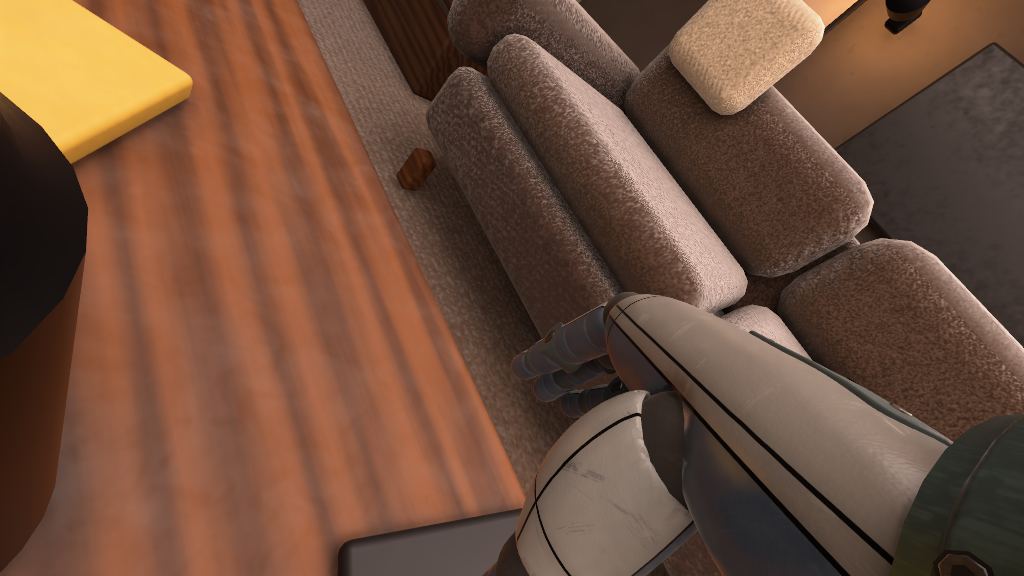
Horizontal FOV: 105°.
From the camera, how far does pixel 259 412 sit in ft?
0.999

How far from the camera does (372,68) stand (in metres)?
1.887

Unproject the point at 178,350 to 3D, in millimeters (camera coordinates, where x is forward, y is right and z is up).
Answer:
(292, -245, -46)

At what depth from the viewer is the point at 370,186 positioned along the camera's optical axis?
543 mm

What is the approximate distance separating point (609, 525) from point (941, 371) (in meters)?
1.576

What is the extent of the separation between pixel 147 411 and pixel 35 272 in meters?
0.235

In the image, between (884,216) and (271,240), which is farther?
(884,216)

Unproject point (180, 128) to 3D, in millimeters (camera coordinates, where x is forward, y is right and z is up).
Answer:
(397, -330, 159)

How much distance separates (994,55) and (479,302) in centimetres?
296.6

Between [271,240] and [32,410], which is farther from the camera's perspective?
[271,240]

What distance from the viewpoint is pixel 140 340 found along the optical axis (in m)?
0.280

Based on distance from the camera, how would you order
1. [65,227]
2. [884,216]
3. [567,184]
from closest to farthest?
[65,227] → [567,184] → [884,216]

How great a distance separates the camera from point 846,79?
2.517m

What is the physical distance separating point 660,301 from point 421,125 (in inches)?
78.88

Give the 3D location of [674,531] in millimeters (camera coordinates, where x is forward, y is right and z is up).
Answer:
(73, 30, -44)

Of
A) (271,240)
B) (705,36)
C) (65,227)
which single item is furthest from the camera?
(705,36)

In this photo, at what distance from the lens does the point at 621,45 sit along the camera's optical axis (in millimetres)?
3398

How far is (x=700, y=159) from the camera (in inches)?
57.57

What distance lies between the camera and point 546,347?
16.4 cm

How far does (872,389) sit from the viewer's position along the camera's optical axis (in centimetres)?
120.3

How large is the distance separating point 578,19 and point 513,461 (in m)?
1.427

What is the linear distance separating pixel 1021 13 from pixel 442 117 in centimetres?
312.9

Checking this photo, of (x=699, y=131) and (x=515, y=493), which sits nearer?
(x=515, y=493)
